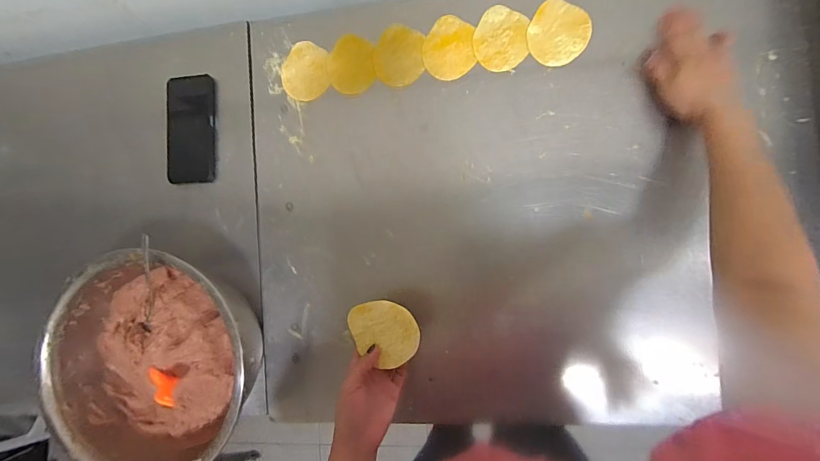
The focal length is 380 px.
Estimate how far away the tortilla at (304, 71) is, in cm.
56.8
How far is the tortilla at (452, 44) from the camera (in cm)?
53.3
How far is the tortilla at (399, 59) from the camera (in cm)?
54.5
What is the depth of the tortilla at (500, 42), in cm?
52.3
